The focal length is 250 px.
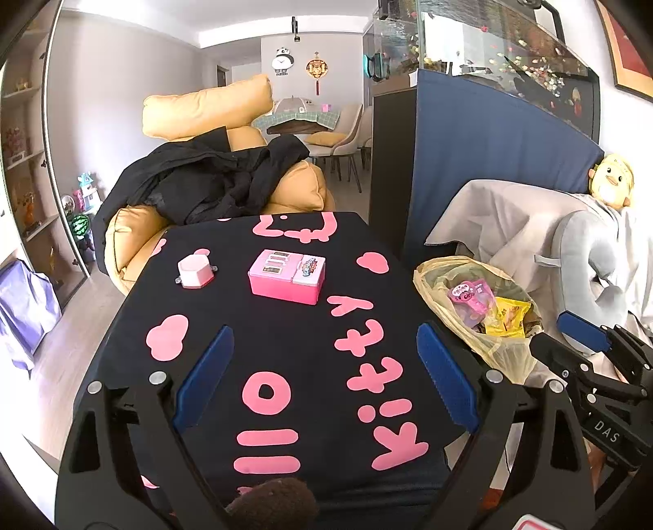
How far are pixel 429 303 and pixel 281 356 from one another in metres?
0.231

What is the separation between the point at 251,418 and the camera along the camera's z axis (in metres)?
0.224

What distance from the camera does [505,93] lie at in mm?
423

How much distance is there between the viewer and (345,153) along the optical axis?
2110 millimetres

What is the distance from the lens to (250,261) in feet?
1.572

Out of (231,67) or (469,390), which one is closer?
(469,390)

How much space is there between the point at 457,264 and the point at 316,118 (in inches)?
89.07

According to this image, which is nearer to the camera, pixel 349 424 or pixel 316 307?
pixel 349 424

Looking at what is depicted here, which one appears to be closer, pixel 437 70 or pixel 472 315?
pixel 472 315

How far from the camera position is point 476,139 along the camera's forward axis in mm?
505

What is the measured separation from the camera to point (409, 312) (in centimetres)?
37.4

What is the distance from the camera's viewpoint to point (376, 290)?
0.419 metres

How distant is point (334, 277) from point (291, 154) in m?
0.453

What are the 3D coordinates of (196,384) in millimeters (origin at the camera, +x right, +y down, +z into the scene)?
(-44, 43, 71)

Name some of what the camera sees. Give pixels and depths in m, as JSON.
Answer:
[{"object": "small pink hexagonal case", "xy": [194, 270], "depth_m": 0.389}, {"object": "table", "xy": [285, 350], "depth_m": 0.310}, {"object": "yellowish trash bag", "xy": [502, 354], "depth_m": 0.282}, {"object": "blue partition", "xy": [489, 162], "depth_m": 0.538}, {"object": "pink box", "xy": [285, 277], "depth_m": 0.367}, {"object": "pink wrapper", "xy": [469, 295], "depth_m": 0.376}]

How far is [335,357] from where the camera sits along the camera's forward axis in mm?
302

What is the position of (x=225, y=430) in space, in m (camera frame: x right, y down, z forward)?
(-0.105, 0.181, 0.206)

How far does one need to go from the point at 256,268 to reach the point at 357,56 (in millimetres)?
4636
